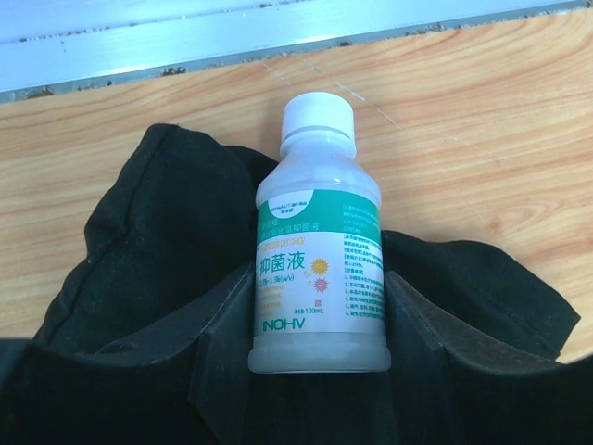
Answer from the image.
1. Estimate the camera's range to the black cloth at pixel (171, 222).
a: 57.9 cm
b: 12.9 cm
c: 27.3 cm
b
2. How far is the white bottle at pixel (319, 268) located from the black cloth at pixel (171, 222)?
a: 3.4 cm
b: 5.1 cm
c: 2.3 cm
d: 1.5 cm
b
3. Tell me if the white bottle at pixel (319, 268) would slide into a 7 cm opening without touching the sides.
a: Yes
b: No
a
